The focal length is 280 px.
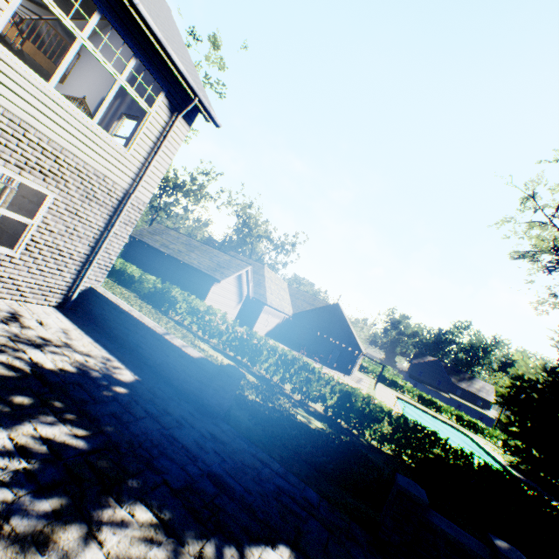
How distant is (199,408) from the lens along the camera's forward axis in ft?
18.7

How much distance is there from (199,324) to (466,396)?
85110 mm

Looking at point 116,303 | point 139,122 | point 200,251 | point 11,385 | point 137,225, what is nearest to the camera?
point 11,385

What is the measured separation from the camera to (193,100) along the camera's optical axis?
307 inches

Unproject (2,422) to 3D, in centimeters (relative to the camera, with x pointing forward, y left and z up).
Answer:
(313, 311, -160)

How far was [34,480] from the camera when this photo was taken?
269 centimetres

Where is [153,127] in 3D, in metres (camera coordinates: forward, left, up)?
(7.47, 3.37, 4.07)

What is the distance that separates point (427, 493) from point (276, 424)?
269 inches

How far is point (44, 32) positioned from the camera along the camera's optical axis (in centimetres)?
1124

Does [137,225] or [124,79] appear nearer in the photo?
[124,79]

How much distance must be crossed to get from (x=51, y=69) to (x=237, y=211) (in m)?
46.5

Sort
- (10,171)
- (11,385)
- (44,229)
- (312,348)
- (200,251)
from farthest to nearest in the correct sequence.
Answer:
1. (312,348)
2. (200,251)
3. (44,229)
4. (10,171)
5. (11,385)

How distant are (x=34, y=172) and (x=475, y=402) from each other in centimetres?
9518

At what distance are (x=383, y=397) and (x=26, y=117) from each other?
34.5 metres

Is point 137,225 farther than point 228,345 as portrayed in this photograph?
Yes

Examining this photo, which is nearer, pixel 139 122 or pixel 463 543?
pixel 463 543

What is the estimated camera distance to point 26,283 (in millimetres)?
6398

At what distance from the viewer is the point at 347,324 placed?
35938mm

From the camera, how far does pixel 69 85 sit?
1122cm

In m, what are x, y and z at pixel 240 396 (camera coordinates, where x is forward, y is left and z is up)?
(8.30, 1.15, -3.49)

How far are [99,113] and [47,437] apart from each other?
6.56m

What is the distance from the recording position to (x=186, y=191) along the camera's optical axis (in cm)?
3369

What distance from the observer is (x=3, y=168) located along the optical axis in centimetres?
534
